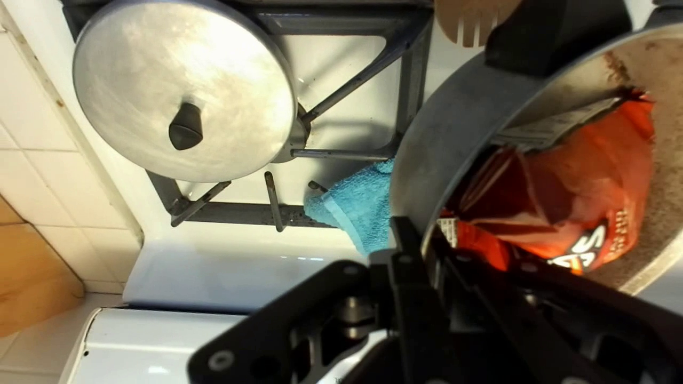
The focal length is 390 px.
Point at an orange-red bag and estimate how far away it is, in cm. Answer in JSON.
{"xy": [563, 193], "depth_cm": 16.6}
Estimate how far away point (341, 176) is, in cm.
38.7
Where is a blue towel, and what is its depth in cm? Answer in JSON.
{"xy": [352, 207], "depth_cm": 34.3}
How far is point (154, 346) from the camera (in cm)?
35.3
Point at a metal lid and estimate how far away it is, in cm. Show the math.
Location: (185, 95)
Endpoints: (76, 90), (292, 90)
Size in the image = 292 - 76 = 216 px
Actual size ≈ 14.9 cm
Depth = focal length * actual size / size in the image = 390 * 14.9 / 216 = 26.9 cm
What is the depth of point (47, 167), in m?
0.384
